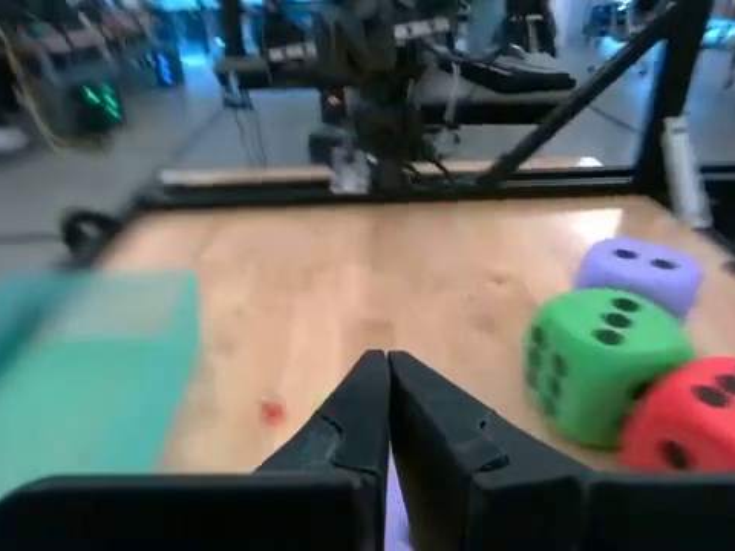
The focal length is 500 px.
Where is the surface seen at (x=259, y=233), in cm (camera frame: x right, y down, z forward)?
(-13.9, -5.4, 63.0)

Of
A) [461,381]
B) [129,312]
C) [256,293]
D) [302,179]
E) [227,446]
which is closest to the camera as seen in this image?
[227,446]

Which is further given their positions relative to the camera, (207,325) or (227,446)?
(207,325)

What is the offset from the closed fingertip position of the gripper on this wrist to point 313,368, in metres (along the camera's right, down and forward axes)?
(-0.049, 0.056, 0.296)

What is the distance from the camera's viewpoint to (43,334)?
1.423 feet

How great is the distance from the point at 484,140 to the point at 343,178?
16.85 inches

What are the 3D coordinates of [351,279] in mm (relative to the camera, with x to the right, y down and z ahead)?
(-18, 4, 527)

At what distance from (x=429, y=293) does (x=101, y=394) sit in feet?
1.007

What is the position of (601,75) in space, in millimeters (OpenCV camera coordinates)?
(288, -247, 628)

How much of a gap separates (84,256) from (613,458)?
1.818 feet

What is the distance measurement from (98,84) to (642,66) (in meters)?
4.660

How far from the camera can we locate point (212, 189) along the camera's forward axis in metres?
0.730

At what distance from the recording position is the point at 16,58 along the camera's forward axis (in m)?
3.659

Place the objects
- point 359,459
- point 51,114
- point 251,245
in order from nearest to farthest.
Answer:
point 359,459
point 251,245
point 51,114

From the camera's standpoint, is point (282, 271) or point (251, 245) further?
point (251, 245)

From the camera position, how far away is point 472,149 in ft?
3.369

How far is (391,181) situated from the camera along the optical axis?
2.295 feet

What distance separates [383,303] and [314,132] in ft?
11.051

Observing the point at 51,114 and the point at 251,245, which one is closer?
the point at 251,245

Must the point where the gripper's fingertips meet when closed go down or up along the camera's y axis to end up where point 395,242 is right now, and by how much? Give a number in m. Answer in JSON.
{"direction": "up", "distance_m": 0.060}

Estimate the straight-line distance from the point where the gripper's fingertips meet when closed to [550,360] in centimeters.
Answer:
25.5

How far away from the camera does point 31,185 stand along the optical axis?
3191 mm

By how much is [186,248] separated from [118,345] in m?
0.189

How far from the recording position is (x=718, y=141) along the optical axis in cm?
326.0

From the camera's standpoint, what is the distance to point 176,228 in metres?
0.649

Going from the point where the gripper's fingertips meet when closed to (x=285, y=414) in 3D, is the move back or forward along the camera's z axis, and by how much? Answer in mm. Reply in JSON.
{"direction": "forward", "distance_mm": 254}

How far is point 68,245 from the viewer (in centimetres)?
63.6
